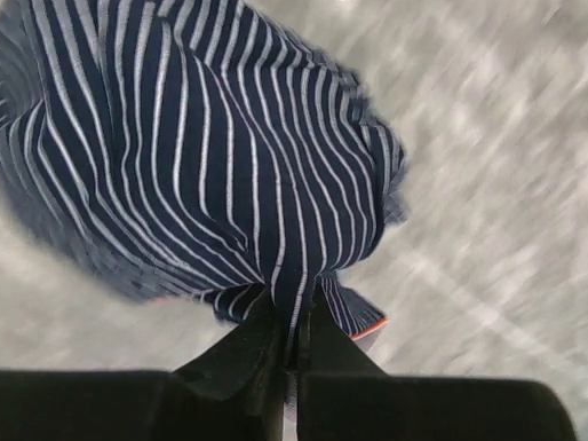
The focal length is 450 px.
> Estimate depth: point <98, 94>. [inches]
5.6in.
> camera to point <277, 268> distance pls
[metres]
I'd say 0.130m.
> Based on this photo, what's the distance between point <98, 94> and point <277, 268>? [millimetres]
approx 78mm
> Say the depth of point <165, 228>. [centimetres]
Depth: 14.5cm.
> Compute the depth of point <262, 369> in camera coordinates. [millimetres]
The camera is 78mm from point <262, 369>.
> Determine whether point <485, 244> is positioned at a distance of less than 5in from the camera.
no
